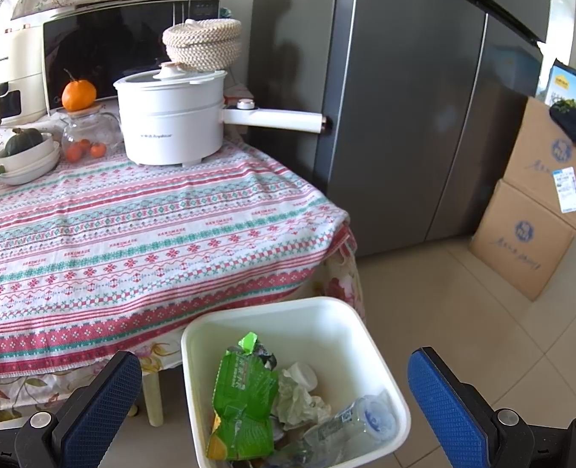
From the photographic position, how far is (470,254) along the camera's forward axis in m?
0.989

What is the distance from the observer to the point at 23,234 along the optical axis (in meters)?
0.348

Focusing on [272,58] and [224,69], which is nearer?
[224,69]

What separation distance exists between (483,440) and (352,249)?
0.416 meters

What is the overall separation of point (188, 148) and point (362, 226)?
471mm

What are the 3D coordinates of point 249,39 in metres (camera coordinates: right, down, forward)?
(-0.123, -0.668, 0.858)

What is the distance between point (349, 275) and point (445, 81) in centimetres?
58.7

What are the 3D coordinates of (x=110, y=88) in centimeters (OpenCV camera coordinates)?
(-43.8, -37.6, 58.8)

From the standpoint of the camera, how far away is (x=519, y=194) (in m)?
0.749

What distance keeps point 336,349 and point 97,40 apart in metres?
0.836

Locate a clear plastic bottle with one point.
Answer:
(353, 427)

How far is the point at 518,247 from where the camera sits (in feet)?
2.583

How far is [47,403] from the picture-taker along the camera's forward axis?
0.735 feet

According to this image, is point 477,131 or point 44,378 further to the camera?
point 477,131

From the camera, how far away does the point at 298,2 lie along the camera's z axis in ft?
1.895

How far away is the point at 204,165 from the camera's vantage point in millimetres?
588

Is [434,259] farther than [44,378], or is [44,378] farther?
[434,259]

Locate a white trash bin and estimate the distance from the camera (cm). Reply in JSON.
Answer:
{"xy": [361, 335], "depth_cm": 35.7}

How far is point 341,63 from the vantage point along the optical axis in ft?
1.704

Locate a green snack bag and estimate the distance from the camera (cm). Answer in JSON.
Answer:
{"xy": [244, 403], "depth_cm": 30.0}
